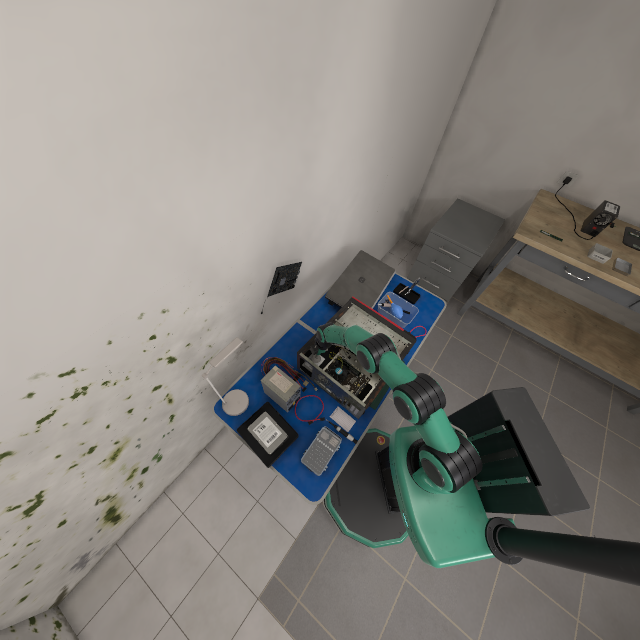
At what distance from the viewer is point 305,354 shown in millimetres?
1305

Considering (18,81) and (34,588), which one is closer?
(18,81)

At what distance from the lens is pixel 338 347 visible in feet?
4.628

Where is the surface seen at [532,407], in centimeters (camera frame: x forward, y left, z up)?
(64.1, -48.9, -20.1)

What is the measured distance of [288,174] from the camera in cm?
97.4

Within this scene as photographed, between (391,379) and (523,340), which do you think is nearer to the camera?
(391,379)

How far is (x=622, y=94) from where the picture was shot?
5.027 feet

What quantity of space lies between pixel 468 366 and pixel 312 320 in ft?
4.735

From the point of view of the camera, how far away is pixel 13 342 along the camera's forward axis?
575mm

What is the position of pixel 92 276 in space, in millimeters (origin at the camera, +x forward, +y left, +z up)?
(630, 514, 98)

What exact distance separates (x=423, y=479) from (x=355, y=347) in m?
0.363

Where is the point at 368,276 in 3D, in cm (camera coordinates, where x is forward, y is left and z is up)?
(162.1, -28.2, 25.3)

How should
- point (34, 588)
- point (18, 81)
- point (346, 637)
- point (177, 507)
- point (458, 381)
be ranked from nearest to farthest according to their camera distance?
point (18, 81)
point (34, 588)
point (346, 637)
point (177, 507)
point (458, 381)

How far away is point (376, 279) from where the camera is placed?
1621 mm

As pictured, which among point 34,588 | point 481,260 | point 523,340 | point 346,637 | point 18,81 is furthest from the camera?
point 481,260

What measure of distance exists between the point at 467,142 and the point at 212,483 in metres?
2.933

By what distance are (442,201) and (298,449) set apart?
2408 millimetres

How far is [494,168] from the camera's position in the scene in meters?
2.106

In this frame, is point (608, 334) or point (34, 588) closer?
point (34, 588)

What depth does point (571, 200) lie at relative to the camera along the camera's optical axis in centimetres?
195.3

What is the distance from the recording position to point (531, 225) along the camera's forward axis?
69.20 inches

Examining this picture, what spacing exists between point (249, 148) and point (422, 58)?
1098 mm

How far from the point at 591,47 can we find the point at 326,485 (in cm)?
257.8
